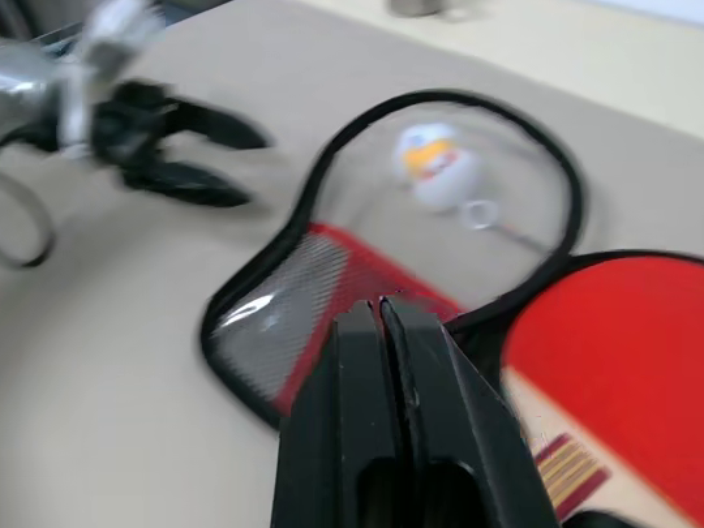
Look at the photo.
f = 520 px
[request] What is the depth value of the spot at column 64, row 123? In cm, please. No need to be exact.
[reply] 34
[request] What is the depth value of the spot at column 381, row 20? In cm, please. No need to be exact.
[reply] 61
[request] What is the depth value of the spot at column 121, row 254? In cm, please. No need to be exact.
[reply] 36
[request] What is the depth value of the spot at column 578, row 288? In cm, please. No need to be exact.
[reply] 30
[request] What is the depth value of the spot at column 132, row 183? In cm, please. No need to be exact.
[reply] 36
